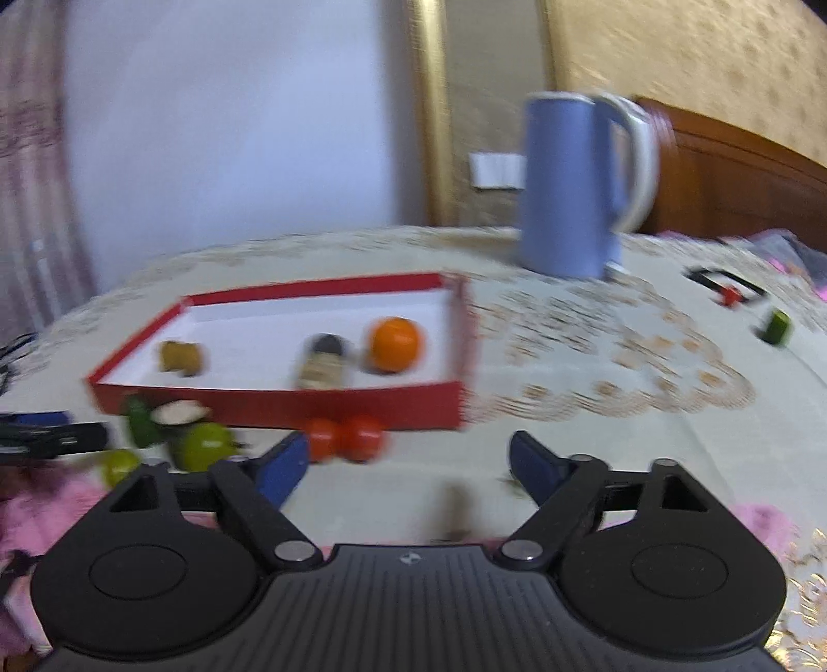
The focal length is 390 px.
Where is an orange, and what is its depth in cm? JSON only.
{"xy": [394, 339], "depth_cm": 27.0}
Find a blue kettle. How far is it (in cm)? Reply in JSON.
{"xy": [575, 203], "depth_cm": 39.9}
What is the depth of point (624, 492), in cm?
8.0
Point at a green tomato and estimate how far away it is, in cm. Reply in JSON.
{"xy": [119, 463], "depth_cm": 16.6}
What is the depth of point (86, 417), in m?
0.250
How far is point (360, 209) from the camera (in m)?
1.016
